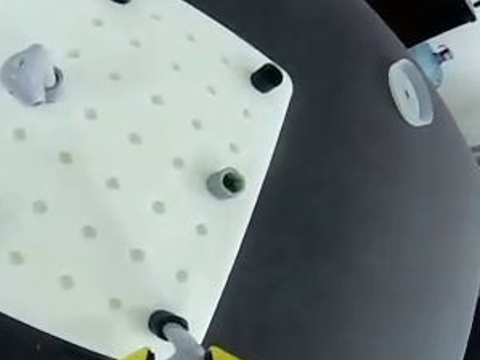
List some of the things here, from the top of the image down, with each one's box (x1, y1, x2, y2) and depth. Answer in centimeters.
blue water bottle: [408, 42, 453, 88], 109.0 cm
white round lid: [388, 58, 433, 127], 24.2 cm

